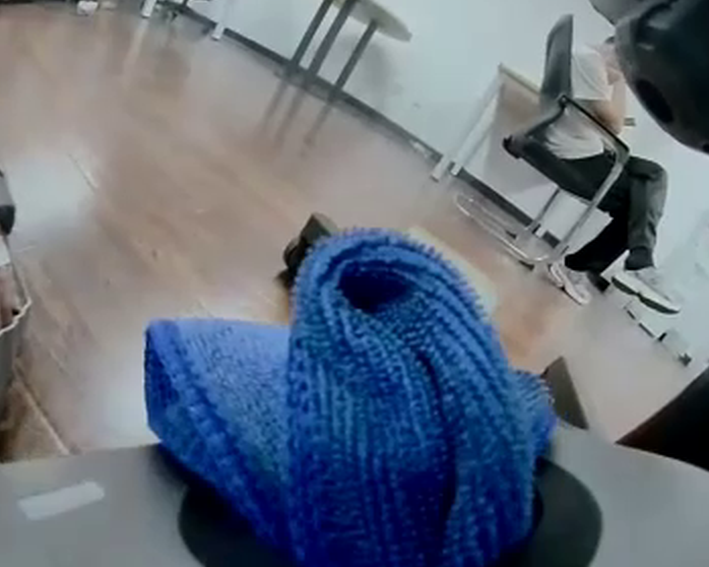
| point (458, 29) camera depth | 6 ft. |
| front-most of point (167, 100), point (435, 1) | Point (167, 100). |
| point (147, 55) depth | 3 ft. |
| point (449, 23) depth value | 6 ft. |
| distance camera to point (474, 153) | 7 ft. |
